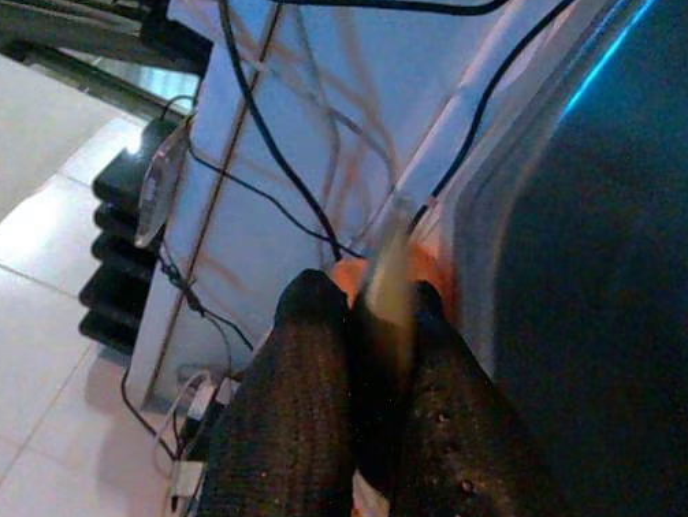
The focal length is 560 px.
**Tell me the distance between the camera and point (588, 197). A rough figure will do. Use a full sentence.**
The z-distance from the camera to point (588, 197) is 0.34 m.

**In this image, is point (368, 322) over 0.16 m away from the camera? True or false?**
false

**Could you tell me how far apart point (588, 197) and point (60, 501) really are? A rough figure will do. Use a full sentence.**
The 3D distance between point (588, 197) and point (60, 501) comes to 0.76 m.

**Depth comparison between point (408, 137) and point (60, 501): which is farther? Use a full sentence.**
When point (408, 137) and point (60, 501) are compared by camera distance, the farther is point (60, 501).

**Pick the nearer of point (333, 298) and point (605, 136). Use a full sentence.**
Between point (333, 298) and point (605, 136), the lens is nearest to point (333, 298).

**Estimate depth: point (568, 54). A rough figure will do. Use a full sentence.**
From the viewpoint of this photo, point (568, 54) is 0.35 m away.

